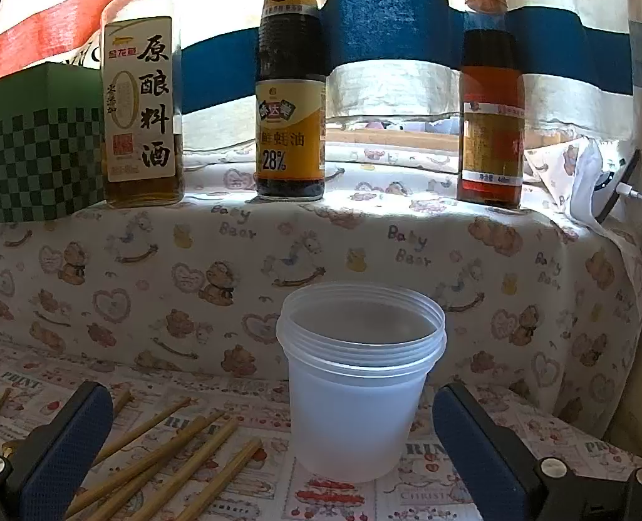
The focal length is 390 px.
Tell me which of the plastic cup @ (359, 390) and the point at (421, 233) is more distant from the lens. Answer: point at (421, 233)
The point at (176, 100) nearer to the lens than the point at (230, 153)? Answer: Yes.
Do you think the point at (176, 477) or the point at (352, 81) is closer to the camera? Answer: point at (176, 477)
Range to the point at (196, 144)? Answer in millimeters. Roughly is fine. Leave out the unit. Answer: 338
What distance separates the plastic cup @ (359, 390) from the point at (421, 233)? Answer in millimeters. Roughly is fine. Leave out the unit. Answer: 140
